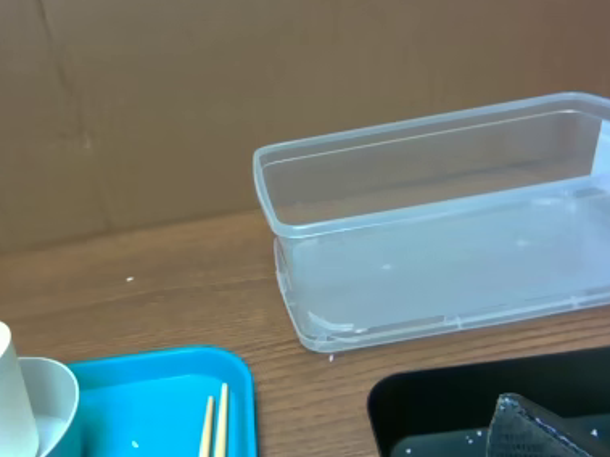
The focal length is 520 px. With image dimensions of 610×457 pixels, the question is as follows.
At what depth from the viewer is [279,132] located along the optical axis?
0.601 metres

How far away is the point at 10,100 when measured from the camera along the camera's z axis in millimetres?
534

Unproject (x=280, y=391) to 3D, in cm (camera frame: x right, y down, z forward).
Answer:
(-1.7, 11.1, 35.4)

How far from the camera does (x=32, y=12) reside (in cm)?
50.0

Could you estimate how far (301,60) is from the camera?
56.9 centimetres

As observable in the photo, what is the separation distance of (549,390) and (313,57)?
1.314ft

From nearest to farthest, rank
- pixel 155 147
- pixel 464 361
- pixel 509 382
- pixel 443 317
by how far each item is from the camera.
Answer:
pixel 509 382
pixel 464 361
pixel 443 317
pixel 155 147

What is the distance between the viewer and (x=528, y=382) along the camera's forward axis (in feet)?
0.999

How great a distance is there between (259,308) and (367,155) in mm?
175

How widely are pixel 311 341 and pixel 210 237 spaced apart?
0.233 m

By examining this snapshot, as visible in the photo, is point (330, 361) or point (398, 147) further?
point (398, 147)

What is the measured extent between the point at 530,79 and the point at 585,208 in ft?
0.993

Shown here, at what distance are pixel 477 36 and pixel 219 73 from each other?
0.921 ft

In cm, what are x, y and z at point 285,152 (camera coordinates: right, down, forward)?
(-1.9, -7.0, 47.8)

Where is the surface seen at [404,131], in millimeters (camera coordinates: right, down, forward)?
(90, -90, 499)

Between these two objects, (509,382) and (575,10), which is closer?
(509,382)

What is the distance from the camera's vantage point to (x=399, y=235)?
13.88 inches

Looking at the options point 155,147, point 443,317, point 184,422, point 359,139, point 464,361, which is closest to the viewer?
point 184,422

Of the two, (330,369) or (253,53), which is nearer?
(330,369)

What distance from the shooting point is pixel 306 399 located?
0.345m

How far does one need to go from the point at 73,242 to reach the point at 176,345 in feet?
0.932

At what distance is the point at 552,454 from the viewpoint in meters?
0.082

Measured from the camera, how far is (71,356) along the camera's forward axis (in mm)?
409
